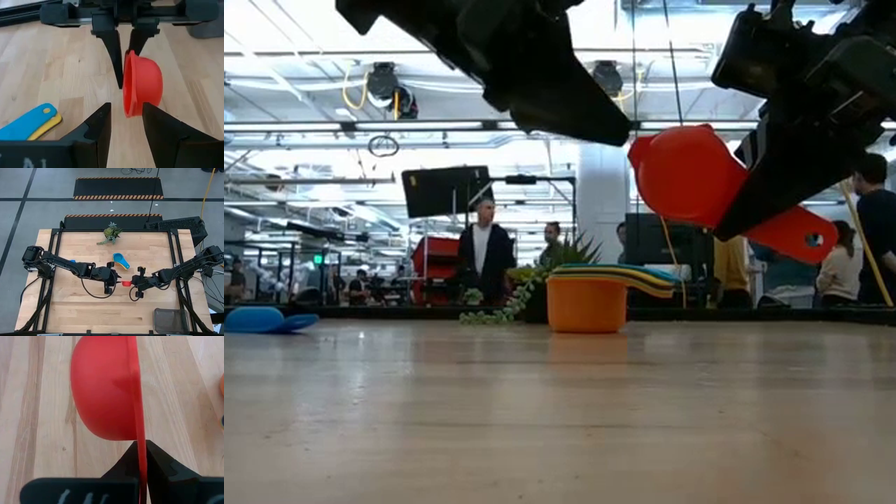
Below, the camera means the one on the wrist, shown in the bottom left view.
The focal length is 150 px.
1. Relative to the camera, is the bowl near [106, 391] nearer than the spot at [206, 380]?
Yes.
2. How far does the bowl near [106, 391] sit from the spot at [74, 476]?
About 126 mm, straight-line.
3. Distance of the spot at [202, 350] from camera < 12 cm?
No.
